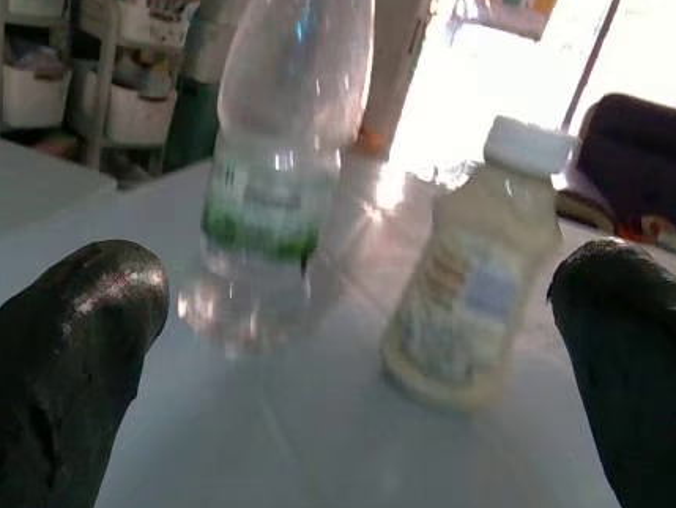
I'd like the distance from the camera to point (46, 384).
About 6.4 cm.

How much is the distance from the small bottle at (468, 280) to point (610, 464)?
Somewhere around 18.3 cm.

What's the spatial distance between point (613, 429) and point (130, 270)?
roughly 7.0 cm

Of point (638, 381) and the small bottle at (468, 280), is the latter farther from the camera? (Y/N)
Y

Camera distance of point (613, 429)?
Point (613, 429) sits about 8.6 cm away.

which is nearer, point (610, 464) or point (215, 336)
That's point (610, 464).

